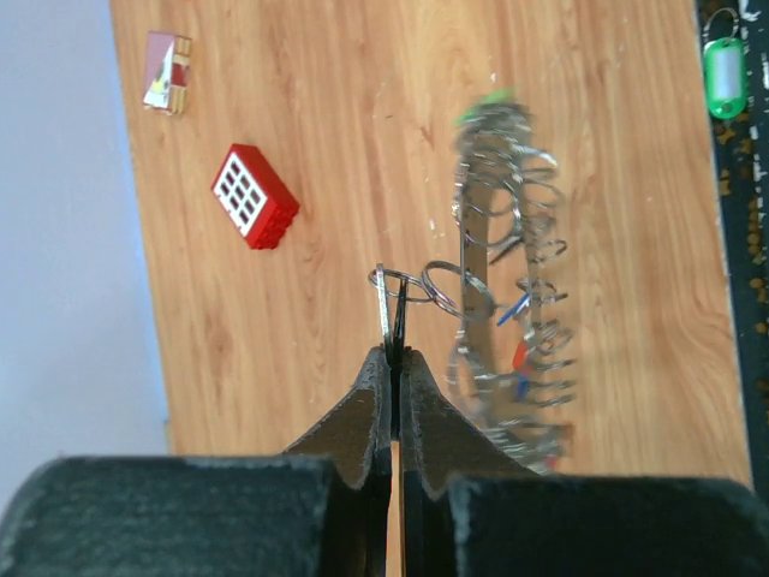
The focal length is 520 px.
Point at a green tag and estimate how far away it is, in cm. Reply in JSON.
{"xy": [723, 51], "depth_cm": 31.3}
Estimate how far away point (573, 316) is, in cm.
37.9
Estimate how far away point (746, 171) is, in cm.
31.9
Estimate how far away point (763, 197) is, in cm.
30.4
